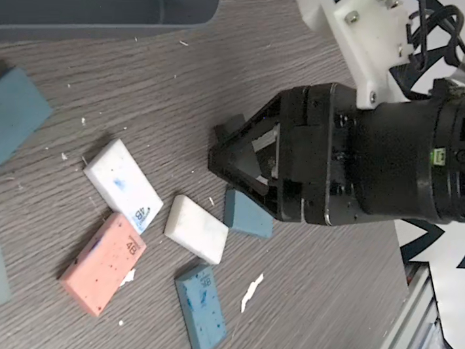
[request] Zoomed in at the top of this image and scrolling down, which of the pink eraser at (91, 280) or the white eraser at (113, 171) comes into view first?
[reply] the white eraser
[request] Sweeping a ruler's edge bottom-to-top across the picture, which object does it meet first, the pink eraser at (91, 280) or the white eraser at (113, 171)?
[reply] the pink eraser
